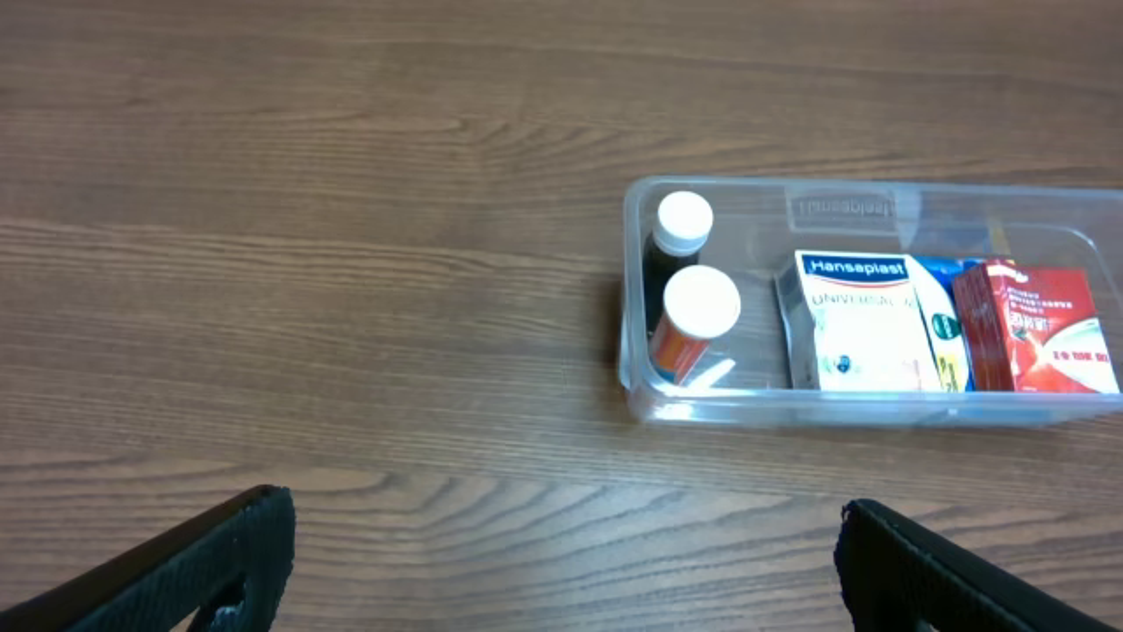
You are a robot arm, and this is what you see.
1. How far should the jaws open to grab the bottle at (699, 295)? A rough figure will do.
About 3 cm, judging by the image.
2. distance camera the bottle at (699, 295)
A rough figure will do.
Roughly 25 cm.
